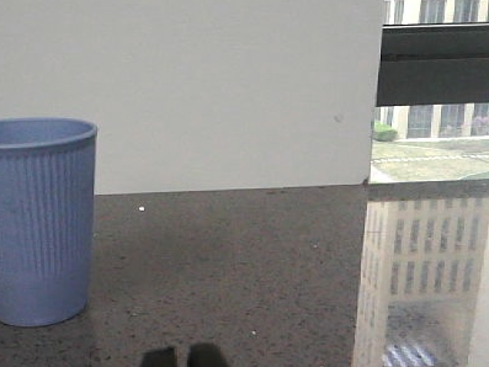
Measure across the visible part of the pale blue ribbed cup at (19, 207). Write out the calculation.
Actual span ≈ 12.3 cm
Endpoints: (19, 120), (19, 325)
Span in the image = 325 - 120 = 205 px
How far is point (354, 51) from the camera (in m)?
0.555
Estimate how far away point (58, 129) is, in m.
0.367
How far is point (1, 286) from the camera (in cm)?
33.1
